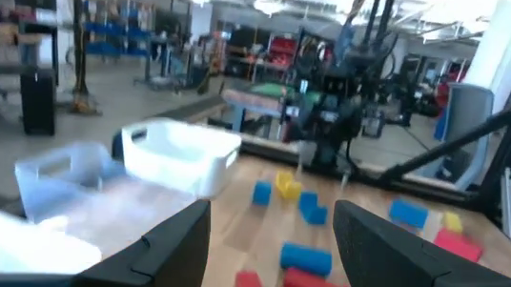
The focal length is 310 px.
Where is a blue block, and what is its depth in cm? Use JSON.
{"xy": [301, 257], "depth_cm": 38.5}
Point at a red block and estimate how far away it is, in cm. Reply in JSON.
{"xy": [306, 284], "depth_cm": 35.5}
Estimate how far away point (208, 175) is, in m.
0.51
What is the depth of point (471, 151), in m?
1.52
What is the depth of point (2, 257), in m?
0.28
